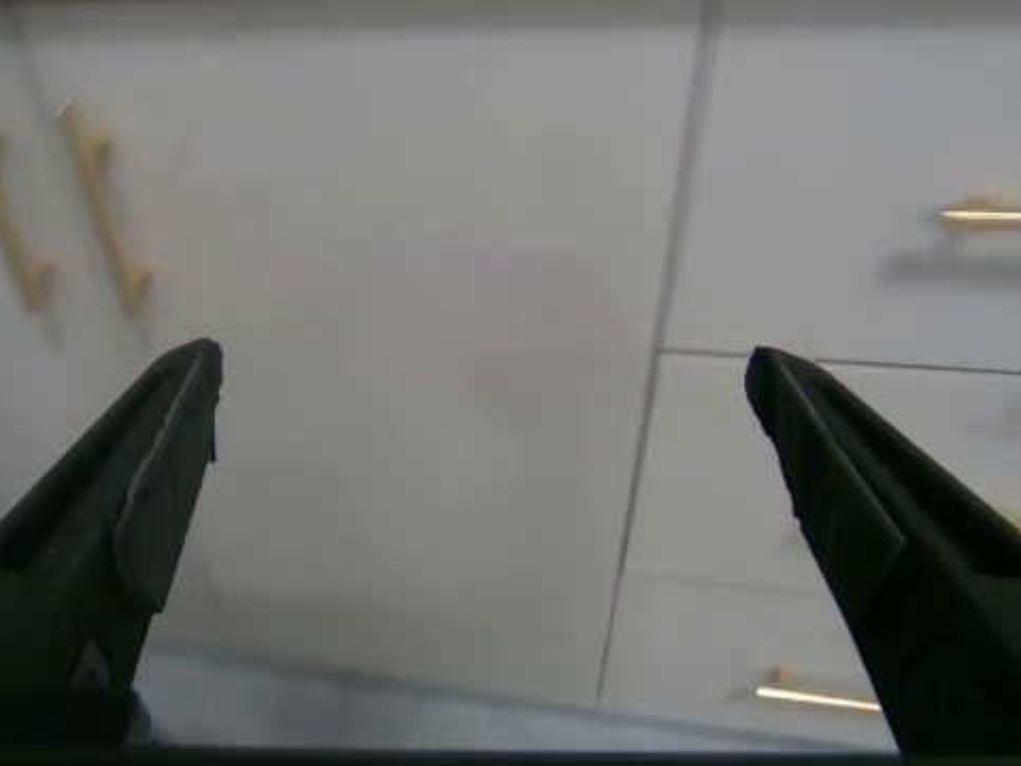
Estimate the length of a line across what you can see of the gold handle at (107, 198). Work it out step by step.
Physical size ≈ 12.6 cm
Edge pixels: (76, 103), (144, 307)
Size in the image = √((144 − 76)² + (307 − 103)²) = 215 px
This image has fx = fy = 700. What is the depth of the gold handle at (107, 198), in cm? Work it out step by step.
Depth = focal length × physical size ÷ size in the image = 700 × 12.6 ÷ 215 = 41.0 cm
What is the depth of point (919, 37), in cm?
28.7
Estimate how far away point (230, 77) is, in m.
0.35
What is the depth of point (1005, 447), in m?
0.40
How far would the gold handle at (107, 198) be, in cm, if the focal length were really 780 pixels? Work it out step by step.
Depth = focal length × physical size ÷ size in the image = 780 × 12.6 ÷ 215 = 45.7 cm
